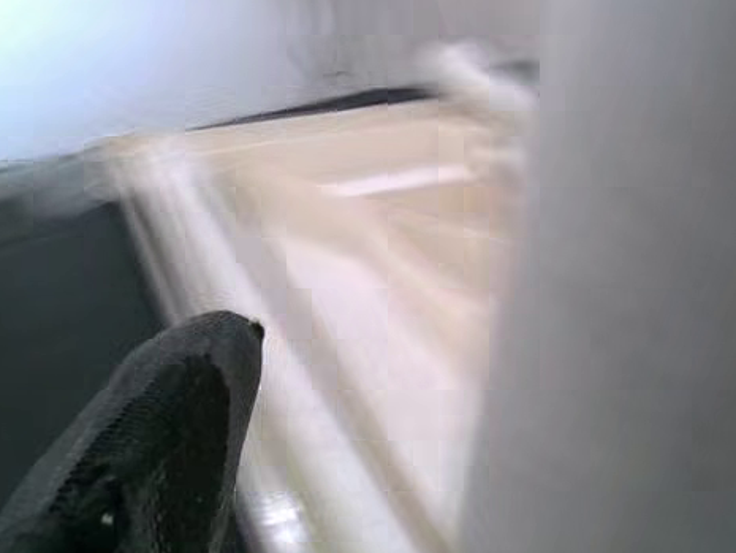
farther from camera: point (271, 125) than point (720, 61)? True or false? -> True
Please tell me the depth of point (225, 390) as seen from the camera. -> 0.085m
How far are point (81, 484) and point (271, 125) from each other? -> 0.382m
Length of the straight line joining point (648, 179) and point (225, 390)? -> 0.068m
